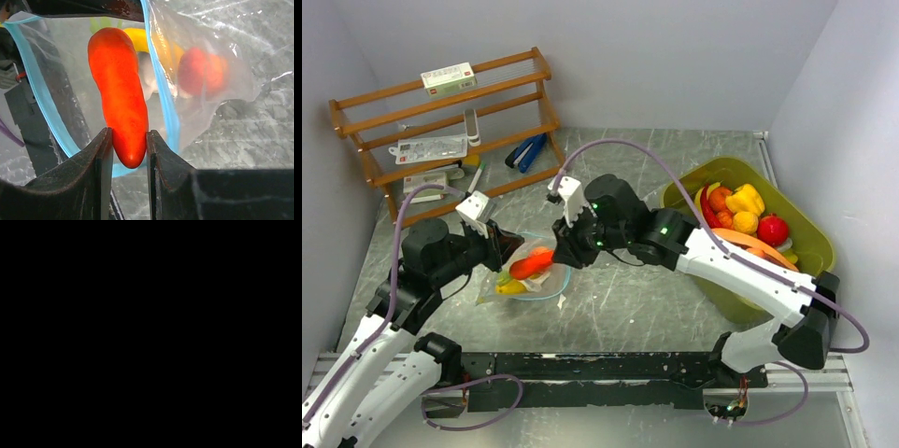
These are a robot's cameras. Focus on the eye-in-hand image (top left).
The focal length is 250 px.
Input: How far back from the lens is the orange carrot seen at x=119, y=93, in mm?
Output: 151 millimetres
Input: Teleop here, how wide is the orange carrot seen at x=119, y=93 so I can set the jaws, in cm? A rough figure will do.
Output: 3 centimetres
